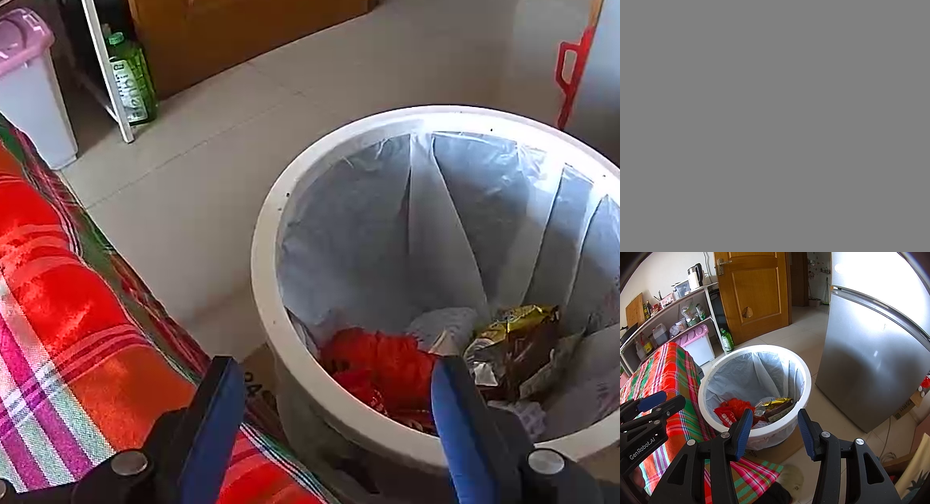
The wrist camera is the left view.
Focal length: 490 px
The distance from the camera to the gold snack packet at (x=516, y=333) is 31cm.
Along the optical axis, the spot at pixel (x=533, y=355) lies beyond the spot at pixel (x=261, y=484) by 16cm.
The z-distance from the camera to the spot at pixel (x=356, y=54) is 133cm.
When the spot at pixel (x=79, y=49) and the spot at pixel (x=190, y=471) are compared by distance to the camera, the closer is the spot at pixel (x=190, y=471).
